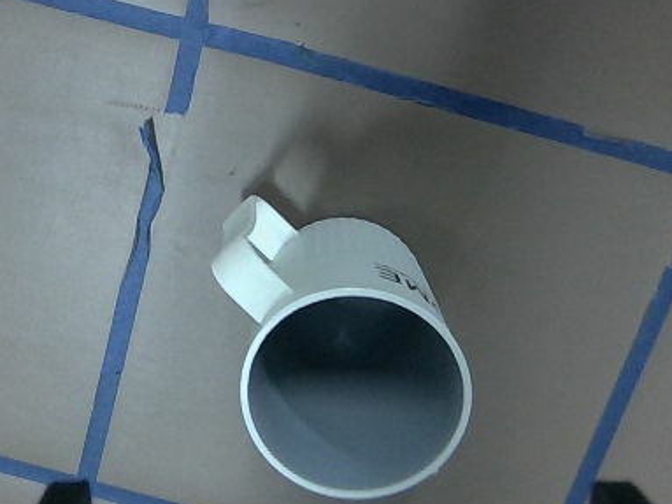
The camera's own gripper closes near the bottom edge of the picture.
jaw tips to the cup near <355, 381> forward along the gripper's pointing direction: 20.6 cm
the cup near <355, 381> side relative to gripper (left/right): Right
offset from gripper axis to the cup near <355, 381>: 2.6 cm right, then 4.4 cm down
